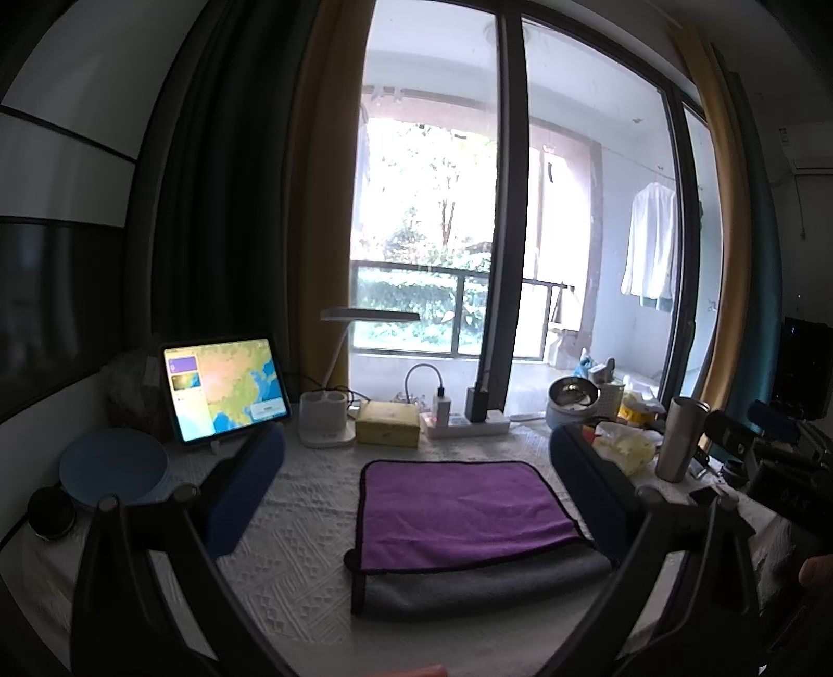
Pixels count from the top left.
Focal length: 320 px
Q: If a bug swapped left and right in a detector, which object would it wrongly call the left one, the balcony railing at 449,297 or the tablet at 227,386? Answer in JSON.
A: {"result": "the balcony railing"}
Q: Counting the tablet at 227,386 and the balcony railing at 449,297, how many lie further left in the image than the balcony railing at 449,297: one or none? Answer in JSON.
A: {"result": "one"}
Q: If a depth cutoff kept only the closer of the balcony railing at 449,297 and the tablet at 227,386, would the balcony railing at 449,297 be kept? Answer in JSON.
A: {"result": "no"}
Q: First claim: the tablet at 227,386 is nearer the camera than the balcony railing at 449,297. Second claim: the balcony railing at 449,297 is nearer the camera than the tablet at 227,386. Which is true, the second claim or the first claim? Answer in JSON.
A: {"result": "the first claim"}
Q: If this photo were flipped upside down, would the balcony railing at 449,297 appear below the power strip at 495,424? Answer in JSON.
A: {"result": "yes"}
